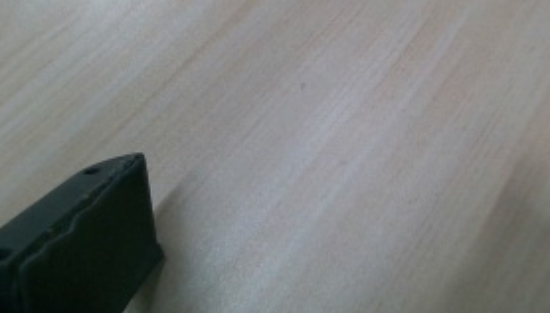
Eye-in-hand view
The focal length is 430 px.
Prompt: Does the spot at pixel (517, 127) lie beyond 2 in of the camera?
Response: yes

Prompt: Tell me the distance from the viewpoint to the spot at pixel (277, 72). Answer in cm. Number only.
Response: 12.0

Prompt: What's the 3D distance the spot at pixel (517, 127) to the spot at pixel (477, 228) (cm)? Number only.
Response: 3.0

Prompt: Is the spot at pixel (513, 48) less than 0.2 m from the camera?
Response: yes

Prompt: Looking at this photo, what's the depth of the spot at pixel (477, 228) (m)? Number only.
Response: 0.097

